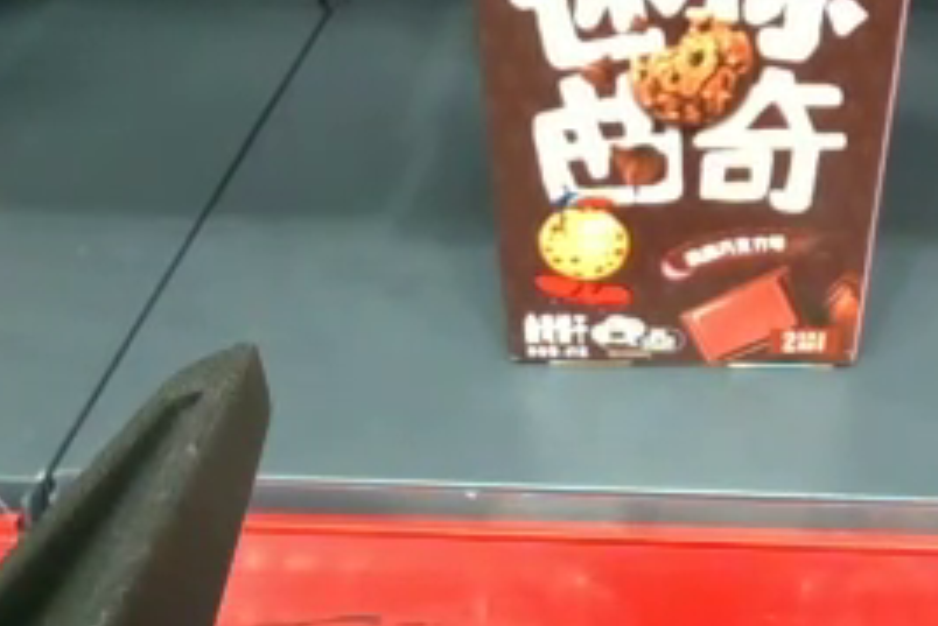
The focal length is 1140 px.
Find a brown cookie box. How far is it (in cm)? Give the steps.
Location: (687, 78)
Edge pixels: (488, 78), (894, 78)
Size in the image = 894 - 488 = 406 px
True size ≈ 7.8 cm
Depth = focal length · true size / size in the image = 1140 · 7.8 / 406 = 21.9 cm
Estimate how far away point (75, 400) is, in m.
0.275
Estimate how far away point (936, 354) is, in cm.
27.1
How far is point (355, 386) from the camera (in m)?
0.274
